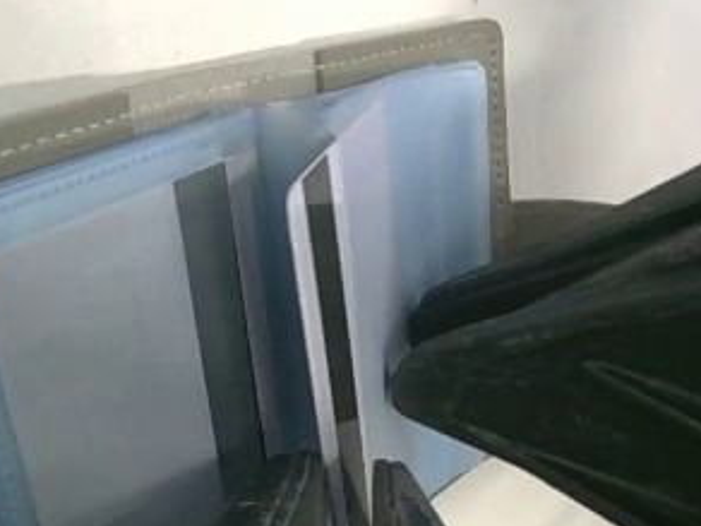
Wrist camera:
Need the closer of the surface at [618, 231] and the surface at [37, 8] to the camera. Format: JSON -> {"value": "surface at [37, 8]"}
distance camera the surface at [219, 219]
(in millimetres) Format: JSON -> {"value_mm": 148}
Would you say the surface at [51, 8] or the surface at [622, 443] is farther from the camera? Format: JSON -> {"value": "surface at [622, 443]"}
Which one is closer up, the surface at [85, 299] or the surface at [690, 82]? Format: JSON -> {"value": "surface at [85, 299]"}
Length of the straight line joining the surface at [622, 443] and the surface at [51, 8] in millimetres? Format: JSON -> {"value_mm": 116}
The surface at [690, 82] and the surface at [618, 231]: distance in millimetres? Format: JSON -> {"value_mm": 154}
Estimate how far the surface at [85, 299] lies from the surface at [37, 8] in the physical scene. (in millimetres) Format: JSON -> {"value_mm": 38}
